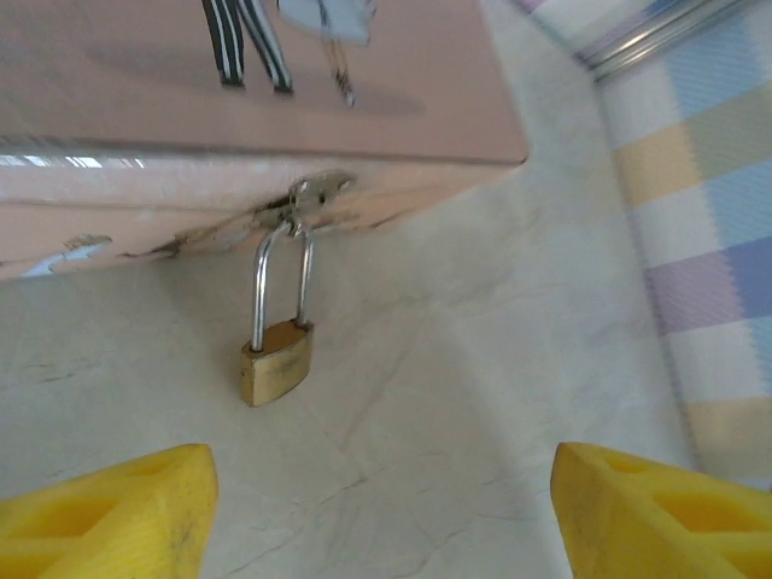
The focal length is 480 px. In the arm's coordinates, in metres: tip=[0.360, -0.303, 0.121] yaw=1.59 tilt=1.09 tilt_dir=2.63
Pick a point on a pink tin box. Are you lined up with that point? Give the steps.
Pink tin box: pixel (362, 121)
Going straight down, the gripper lands at: (174, 482)
Error right in the picture ~ 0.002 m
Error up in the picture ~ 0.097 m
Picture right, in the arm's axes = (cos(yaw), sin(yaw)) = (cos(1.59), sin(1.59)) = (-0.019, 1.000)
Picture up, in the arm's axes = (-sin(yaw), cos(yaw)) = (-1.000, -0.019)
Move = error right * picture right + error up * picture up = 0.002 * (-0.019, 1.000) + 0.097 * (-1.000, -0.019) = (-0.097, 0.000) m
Target = tip + move = (0.360, -0.303) + (-0.097, 0.000) = (0.263, -0.303) m
Length of the move = sqrt((-0.097)**2 + 0.000**2) = 0.097 m
Lined up (within 0.02 m)? 0.097 >= 0.02, so no
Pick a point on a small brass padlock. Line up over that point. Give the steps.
Small brass padlock: pixel (275, 362)
Going straight down, the gripper lands at: (174, 482)
Error right in the picture ~ 0.020 m
Error up in the picture ~ 0.041 m
Picture right, in the arm's axes = (cos(yaw), sin(yaw)) = (cos(1.59), sin(1.59)) = (-0.019, 1.000)
Picture up, in the arm's axes = (-sin(yaw), cos(yaw)) = (-1.000, -0.019)
Move = error right * picture right + error up * picture up = 0.020 * (-0.019, 1.000) + 0.041 * (-1.000, -0.019) = (-0.041, 0.019) m
Target = tip + move = (0.360, -0.303) + (-0.041, 0.019) = (0.319, -0.284) m
Length of the move = sqrt((-0.041)**2 + 0.019**2) = 0.045 m
Already lined up (within 0.02 m)? 0.045 >= 0.02, so no
